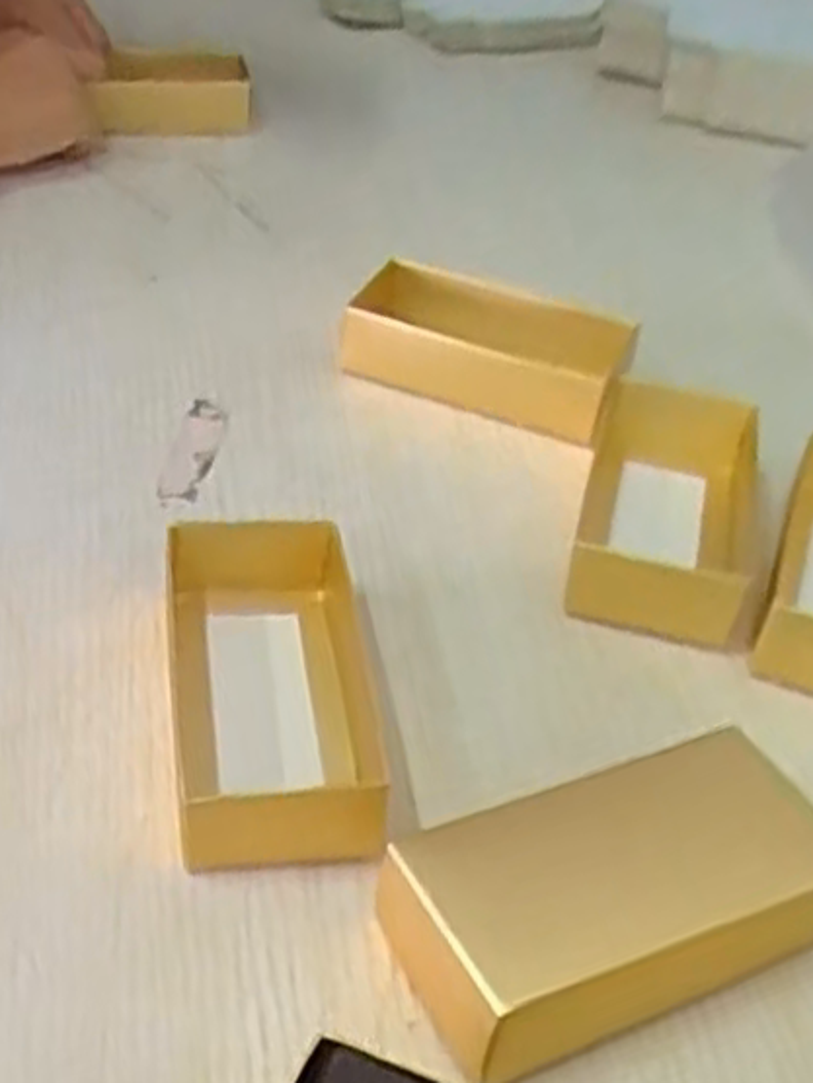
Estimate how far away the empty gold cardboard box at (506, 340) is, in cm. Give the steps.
Endpoints: (345, 310), (613, 383)
Actual size ≈ 11.8 cm
Size in the image = √((613 - 345)² + (383 - 310)²) = 278 px
Focal length ≈ 1280 px
Depth = focal length · actual size / size in the image = 1280 · 11.8 / 278 = 54.3 cm
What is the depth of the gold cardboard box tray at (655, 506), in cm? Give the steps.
Endpoints: (707, 393), (655, 636)
Actual size ≈ 9.0 cm
Size in the image = √((707 - 655)² + (636 - 393)²) = 249 px
Depth = focal length · actual size / size in the image = 1280 · 9.0 / 249 = 46.3 cm
